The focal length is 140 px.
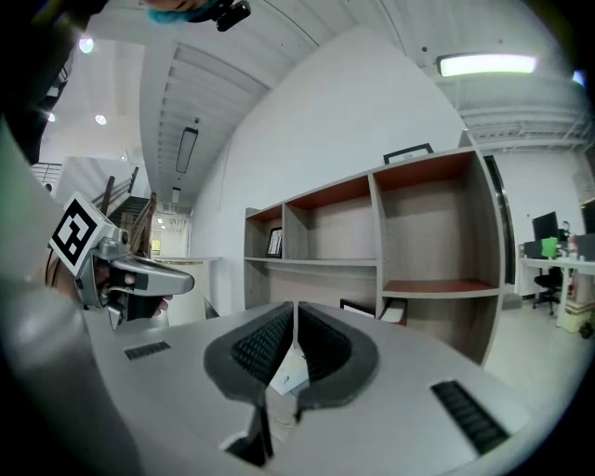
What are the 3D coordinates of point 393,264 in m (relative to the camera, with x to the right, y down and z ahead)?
(0.273, 0.084, 0.351)

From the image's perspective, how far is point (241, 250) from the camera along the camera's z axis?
101.5cm

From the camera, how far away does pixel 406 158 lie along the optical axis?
32.2 cm

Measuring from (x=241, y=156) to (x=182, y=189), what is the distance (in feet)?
10.846

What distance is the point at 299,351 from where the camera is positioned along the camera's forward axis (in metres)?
0.426

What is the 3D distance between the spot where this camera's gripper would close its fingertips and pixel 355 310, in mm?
377

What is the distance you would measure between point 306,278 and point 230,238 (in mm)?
922

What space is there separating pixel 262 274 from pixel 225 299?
80.1cm

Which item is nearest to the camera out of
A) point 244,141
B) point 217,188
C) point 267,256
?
point 267,256

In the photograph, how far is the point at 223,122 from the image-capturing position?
5.181ft

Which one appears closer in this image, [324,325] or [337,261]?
[324,325]

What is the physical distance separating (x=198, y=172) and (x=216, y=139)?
1176 mm

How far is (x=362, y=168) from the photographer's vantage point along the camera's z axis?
1.428ft

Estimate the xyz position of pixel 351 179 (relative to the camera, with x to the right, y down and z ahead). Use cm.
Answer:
(13.8, -14.1, 33.2)

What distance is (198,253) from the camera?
236.5 centimetres

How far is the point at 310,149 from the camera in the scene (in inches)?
24.14

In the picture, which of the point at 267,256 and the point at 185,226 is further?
the point at 185,226

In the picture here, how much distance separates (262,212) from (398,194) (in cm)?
51.8

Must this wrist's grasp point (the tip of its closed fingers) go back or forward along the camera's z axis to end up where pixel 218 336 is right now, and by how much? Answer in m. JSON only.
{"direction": "back", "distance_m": 0.056}

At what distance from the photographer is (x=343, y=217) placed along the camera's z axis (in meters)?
0.479

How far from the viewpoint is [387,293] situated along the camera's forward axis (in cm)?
25.3

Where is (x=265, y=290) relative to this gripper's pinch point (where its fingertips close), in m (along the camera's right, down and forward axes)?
(-0.174, 0.256, 0.635)

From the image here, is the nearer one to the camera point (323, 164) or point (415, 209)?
point (415, 209)

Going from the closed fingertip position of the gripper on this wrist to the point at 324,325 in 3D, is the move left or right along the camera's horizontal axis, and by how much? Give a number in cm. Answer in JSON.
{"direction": "right", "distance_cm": 2.3}

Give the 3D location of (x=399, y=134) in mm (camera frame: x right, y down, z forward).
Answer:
(334, -332, 342)

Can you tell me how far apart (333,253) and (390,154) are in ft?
1.263

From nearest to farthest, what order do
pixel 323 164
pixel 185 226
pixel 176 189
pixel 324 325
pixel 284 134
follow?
pixel 324 325, pixel 323 164, pixel 284 134, pixel 176 189, pixel 185 226
